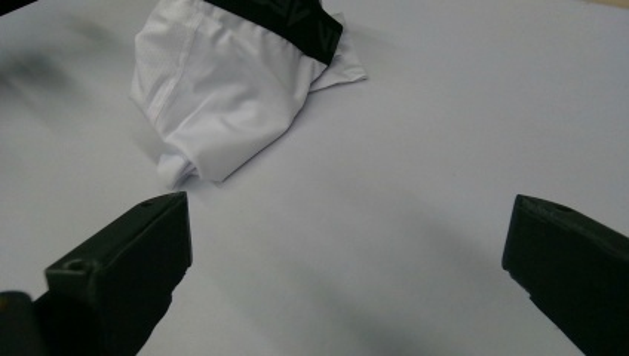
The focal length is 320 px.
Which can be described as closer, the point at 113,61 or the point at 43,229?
the point at 43,229

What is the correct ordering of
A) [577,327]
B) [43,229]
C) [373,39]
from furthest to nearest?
[373,39]
[43,229]
[577,327]

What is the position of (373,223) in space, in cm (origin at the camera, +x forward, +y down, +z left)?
(19.0, 2.7, -3.5)

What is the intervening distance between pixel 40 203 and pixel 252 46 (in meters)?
0.192

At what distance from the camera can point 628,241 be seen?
0.065 m

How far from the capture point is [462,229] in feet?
0.594

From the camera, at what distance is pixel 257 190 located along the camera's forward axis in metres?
0.215

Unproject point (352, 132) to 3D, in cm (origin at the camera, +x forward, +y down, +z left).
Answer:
(23.5, -3.3, -2.8)

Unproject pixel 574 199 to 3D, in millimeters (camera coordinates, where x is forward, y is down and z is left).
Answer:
(183, 12, -149)

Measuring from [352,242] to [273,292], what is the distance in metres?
0.051

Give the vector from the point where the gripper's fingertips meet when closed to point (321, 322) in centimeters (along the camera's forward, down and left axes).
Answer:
(4.9, 6.6, 0.5)

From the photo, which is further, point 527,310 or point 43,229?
point 43,229

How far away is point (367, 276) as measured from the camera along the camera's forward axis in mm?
172

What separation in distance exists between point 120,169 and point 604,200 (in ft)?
1.040

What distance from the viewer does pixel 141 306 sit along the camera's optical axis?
6.6 cm

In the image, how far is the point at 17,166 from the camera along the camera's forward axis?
260 mm

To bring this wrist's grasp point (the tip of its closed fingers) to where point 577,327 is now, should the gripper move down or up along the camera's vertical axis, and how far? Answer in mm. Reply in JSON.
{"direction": "down", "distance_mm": 25}

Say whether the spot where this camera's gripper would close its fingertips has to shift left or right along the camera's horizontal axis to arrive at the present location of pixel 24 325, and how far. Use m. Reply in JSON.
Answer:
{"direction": "left", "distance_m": 0.051}

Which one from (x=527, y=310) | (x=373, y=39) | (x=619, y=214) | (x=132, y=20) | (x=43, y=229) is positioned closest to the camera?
(x=527, y=310)

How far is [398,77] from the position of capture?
0.866 ft

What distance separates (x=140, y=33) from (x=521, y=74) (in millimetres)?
279

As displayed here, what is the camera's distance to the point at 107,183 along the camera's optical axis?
0.237 m

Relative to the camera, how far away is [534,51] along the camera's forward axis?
263 mm

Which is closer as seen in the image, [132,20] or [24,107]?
[24,107]

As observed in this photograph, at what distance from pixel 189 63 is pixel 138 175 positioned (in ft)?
0.298

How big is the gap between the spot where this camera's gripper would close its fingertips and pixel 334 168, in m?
0.106

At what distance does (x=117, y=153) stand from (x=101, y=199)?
43 mm
